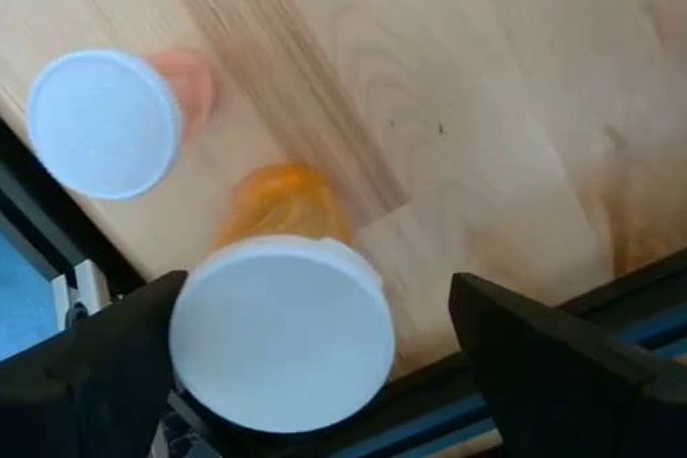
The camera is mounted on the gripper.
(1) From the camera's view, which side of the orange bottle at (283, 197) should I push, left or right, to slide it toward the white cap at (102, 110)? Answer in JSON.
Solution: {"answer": "right"}
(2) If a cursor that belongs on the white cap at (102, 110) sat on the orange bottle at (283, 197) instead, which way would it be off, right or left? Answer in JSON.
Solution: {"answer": "right"}
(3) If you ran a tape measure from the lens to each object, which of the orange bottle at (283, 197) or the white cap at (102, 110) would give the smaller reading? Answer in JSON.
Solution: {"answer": "the white cap"}
